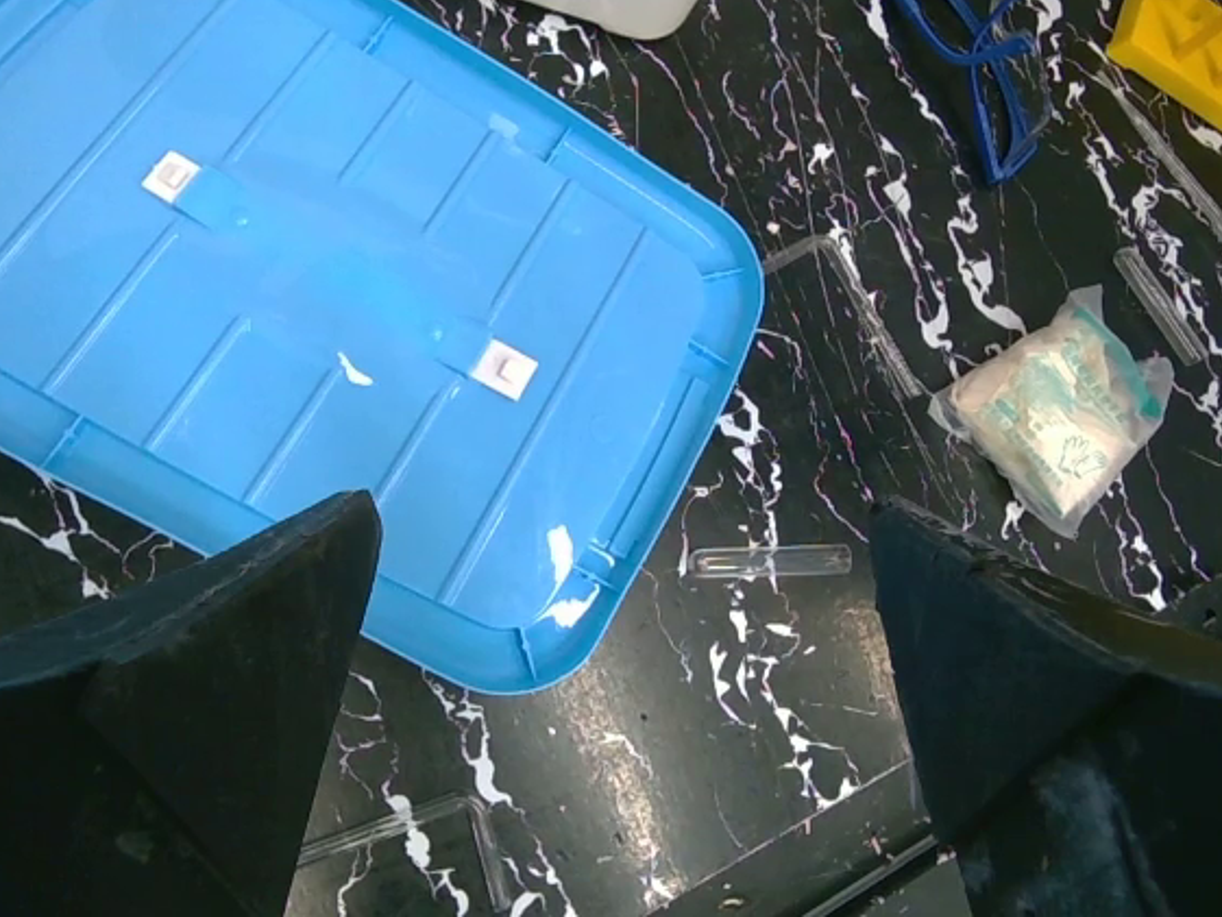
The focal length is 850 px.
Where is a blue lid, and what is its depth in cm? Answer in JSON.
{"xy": [273, 253], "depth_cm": 34.5}
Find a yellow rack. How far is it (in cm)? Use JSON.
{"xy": [1194, 46], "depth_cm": 51.7}
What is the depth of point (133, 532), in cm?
31.6
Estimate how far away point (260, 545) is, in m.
0.113
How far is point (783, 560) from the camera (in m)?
0.382
